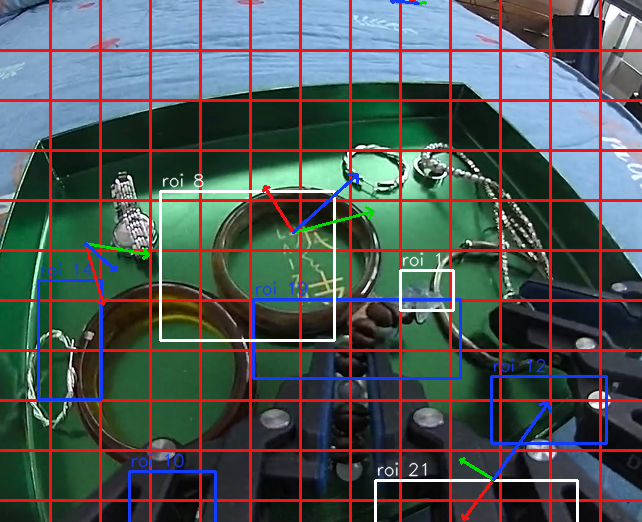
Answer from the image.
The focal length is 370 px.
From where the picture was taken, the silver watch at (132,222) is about 16.2 cm away.
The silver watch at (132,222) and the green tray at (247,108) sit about 9.8 cm from each other.
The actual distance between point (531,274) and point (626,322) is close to 6.9 cm.
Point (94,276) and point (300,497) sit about 14.2 cm from each other.
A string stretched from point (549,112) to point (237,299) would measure 36.8 cm.
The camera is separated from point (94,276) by 15.5 cm.
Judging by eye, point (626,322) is 10.9 cm from the camera.
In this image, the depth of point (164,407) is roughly 12.3 cm.
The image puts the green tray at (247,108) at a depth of 20.7 cm.
